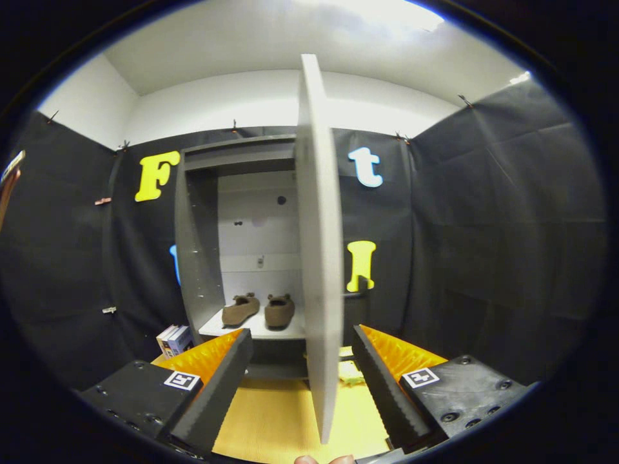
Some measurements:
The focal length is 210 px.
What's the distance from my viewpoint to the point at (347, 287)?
102.3 centimeters
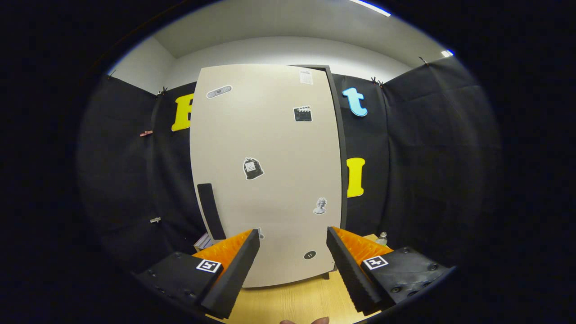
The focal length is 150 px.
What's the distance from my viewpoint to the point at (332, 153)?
33.1 centimeters
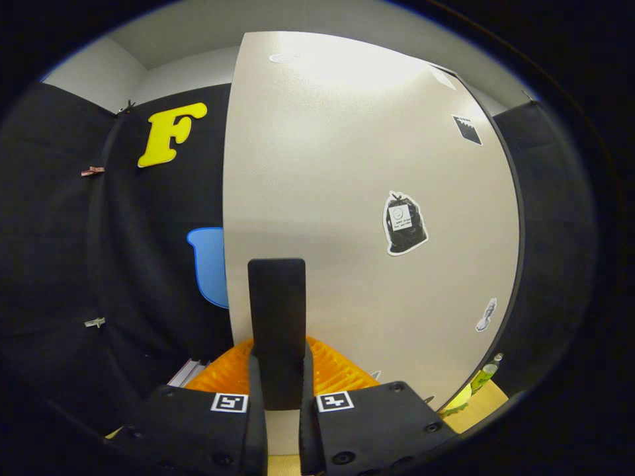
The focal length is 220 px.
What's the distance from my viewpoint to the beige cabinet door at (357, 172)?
17.4 centimeters
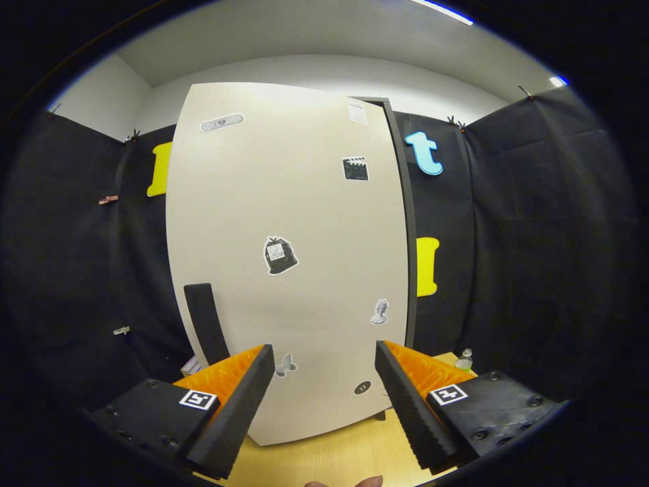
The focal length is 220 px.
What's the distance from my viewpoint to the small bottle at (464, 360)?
47.5 centimeters
